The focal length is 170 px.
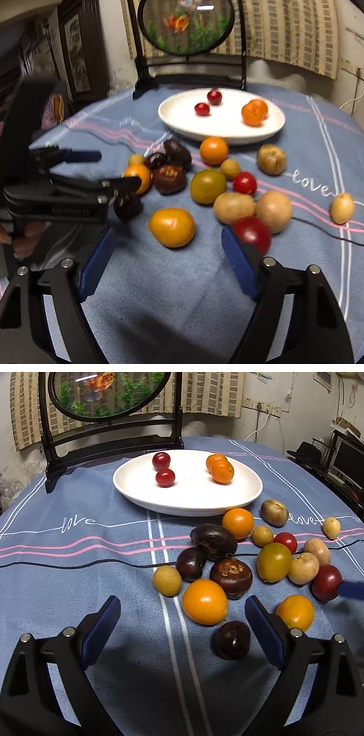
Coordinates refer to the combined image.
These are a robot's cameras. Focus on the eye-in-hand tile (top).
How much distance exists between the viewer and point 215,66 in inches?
37.40

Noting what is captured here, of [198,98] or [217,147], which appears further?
[198,98]

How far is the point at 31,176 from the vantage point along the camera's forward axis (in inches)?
3.56

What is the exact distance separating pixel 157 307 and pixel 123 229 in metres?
0.093

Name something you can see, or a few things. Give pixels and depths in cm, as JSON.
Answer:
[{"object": "dark red fruit", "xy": [252, 234], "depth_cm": 12.7}]

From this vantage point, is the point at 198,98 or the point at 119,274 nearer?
the point at 119,274

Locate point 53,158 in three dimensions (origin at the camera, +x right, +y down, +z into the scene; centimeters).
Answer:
(-14.4, -2.7, 15.3)

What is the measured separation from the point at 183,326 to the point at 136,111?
457 mm

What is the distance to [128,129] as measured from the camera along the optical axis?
319mm

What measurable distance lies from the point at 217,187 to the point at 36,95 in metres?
0.178

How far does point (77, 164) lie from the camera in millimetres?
265

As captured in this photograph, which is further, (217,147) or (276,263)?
(217,147)

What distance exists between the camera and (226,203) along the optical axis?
15.7 cm

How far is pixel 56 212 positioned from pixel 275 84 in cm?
118.4

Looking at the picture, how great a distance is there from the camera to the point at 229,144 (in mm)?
247

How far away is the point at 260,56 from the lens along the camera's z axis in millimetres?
740

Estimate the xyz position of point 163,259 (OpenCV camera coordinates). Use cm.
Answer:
(-1.7, 7.3, 15.0)

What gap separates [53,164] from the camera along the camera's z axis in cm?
15.4
